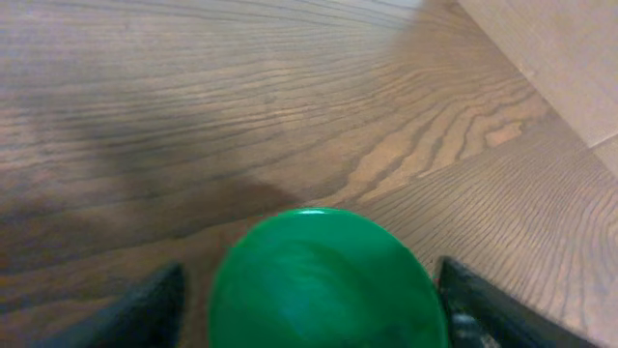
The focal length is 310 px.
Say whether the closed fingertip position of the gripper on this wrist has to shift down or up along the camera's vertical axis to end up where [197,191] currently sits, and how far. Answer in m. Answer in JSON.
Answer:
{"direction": "up", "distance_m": 0.024}

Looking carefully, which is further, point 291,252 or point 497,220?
point 497,220

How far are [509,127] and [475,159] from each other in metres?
0.13

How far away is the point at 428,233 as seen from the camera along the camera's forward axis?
0.808 feet

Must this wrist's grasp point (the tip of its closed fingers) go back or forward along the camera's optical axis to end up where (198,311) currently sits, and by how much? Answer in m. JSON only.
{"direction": "forward", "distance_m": 0.057}

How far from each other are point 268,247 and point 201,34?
21.5 centimetres

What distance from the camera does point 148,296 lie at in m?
0.07

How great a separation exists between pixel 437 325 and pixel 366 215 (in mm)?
136

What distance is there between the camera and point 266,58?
27.3 centimetres

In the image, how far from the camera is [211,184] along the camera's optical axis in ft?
0.62

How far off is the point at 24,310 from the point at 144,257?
0.05 m

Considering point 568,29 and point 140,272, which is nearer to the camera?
point 140,272

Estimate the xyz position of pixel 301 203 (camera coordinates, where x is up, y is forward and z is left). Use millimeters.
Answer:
(-21, 210, 3)

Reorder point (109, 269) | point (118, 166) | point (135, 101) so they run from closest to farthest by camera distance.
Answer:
point (109, 269)
point (118, 166)
point (135, 101)

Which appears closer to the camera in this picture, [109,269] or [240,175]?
[109,269]

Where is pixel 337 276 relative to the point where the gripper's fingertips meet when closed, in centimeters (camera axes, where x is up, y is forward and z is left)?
(0.0, 0.9, -1.1)

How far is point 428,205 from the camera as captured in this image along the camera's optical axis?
26.4 cm

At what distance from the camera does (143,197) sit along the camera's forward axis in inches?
6.64

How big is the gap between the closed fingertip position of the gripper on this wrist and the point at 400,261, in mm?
36

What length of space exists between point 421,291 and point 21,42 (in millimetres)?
252

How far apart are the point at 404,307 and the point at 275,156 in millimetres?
143

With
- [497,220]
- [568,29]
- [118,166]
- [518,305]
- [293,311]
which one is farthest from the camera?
[568,29]

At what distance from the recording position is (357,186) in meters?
0.24

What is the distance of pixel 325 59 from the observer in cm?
31.1

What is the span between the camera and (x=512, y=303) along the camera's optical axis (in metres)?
0.07

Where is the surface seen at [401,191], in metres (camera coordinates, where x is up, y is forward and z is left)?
(-0.016, 0.258, -0.078)

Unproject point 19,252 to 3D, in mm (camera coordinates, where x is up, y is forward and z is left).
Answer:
(-35, 135, 124)
